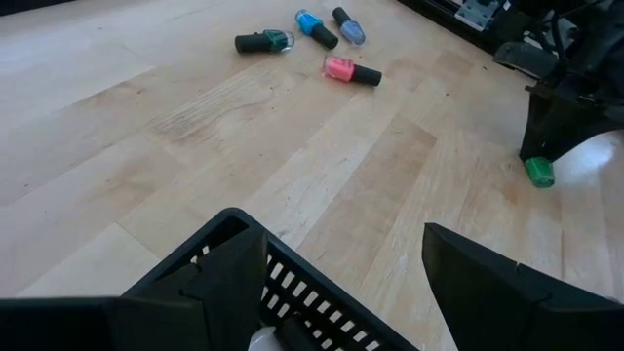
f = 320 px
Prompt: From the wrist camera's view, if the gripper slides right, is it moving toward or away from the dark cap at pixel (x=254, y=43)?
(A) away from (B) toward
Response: A

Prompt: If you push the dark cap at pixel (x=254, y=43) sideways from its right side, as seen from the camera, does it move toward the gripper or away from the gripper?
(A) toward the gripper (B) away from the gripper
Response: B

